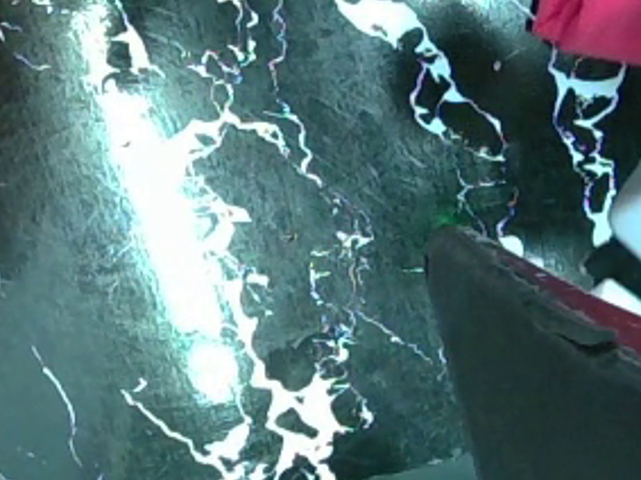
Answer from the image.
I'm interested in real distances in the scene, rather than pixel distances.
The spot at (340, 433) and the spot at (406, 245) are 8 cm apart.
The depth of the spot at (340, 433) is 36 cm.
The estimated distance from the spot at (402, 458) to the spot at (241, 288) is 10 cm.
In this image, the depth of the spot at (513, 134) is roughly 33 cm.
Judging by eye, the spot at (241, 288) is 34 cm from the camera.
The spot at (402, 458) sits 37 cm from the camera.
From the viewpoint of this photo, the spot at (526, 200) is 33 cm away.
